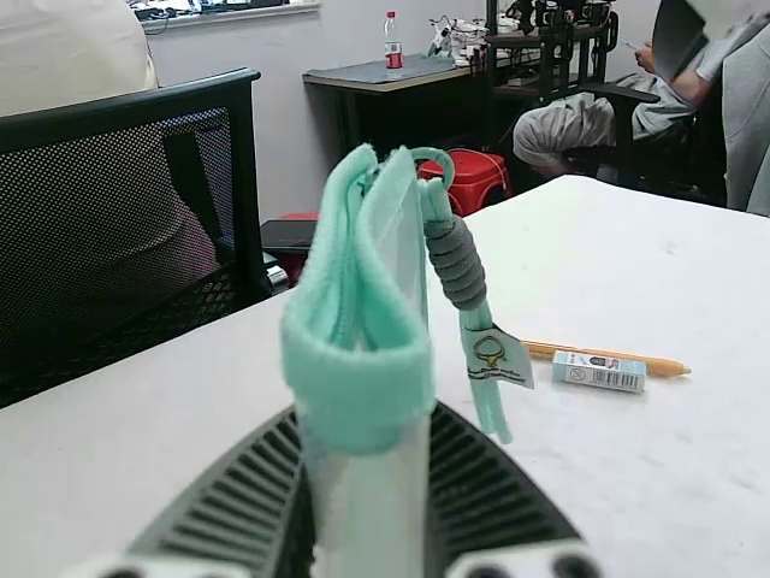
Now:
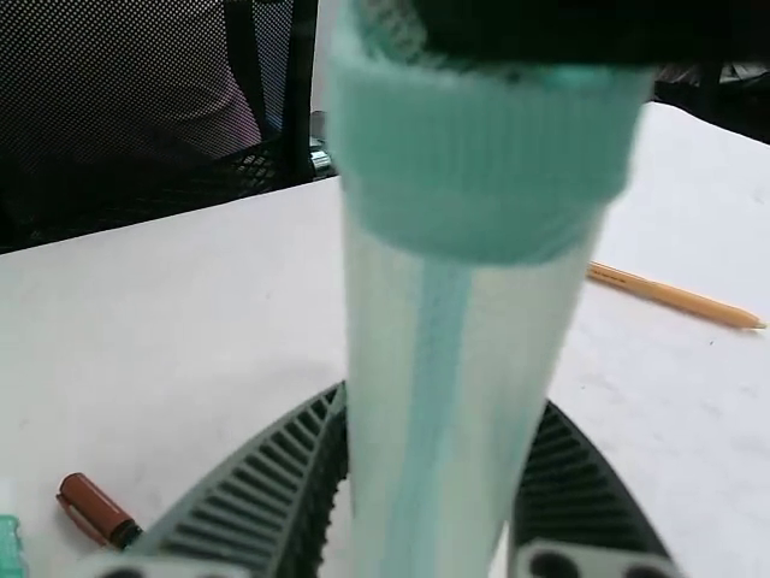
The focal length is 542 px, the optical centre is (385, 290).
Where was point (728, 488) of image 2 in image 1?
[676, 536]
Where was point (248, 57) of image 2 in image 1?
[194, 187]
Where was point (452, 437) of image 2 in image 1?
[353, 556]
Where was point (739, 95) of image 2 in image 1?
[656, 147]
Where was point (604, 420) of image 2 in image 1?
[556, 489]
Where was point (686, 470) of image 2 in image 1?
[636, 525]
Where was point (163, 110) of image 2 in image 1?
[117, 246]
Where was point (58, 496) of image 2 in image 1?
out of view
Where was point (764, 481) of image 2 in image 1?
[708, 523]
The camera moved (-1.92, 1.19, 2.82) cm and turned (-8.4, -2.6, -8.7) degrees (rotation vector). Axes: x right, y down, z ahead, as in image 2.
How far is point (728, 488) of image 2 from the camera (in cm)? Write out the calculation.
Match in image 1: (676, 536)
Lens distortion: small
Corrected for the turn = (676, 536) rotated by (8.4, 2.6, 8.7) degrees = (656, 491)
Disparity in x = 656 - 728 = -72 px
Pixels from centre = 656 - 385 = 271 px
Depth = (focal length * move right - pixels from centre * move ahead) / disparity = (542 * (-1.92) - 271 * 2.82) / (-72) = (-1040.64 - 764.22) / (-72) = -1804.86 / (-72) = 25.1 cm
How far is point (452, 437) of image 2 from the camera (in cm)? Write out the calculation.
Match in image 1: (353, 556)
Lens distortion: small
Corrected for the turn = (353, 556) rotated by (8.4, 2.6, 8.7) degrees = (347, 458)
Disparity in x = 347 - 452 = -105 px
Pixels from centre = 347 - 385 = -38 px
Depth = (focal length * move right - pixels from centre * move ahead) / disparity = (542 * (-1.92) - (-38) * 2.82) / (-105) = (-1040.64 - (-107.16)) / (-105) = -933.48 / (-105) = 8.9 cm
